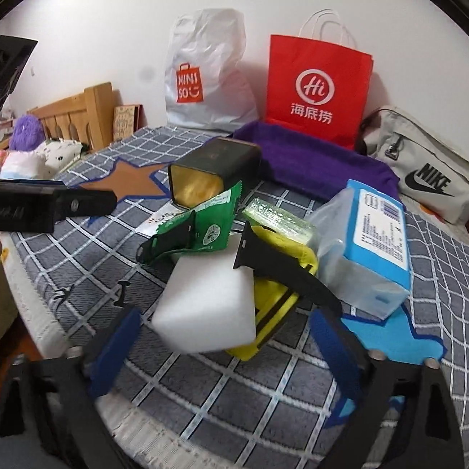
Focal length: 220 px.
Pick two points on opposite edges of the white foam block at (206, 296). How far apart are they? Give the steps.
Physical size ~ 5.4 cm
Edge pixels: (156, 308), (253, 286)
Size in the image = sqrt((253 - 156)**2 + (308 - 286)**2) = 99 px
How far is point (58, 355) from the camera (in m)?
0.140
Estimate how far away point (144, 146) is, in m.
0.436
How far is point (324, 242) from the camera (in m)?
0.173
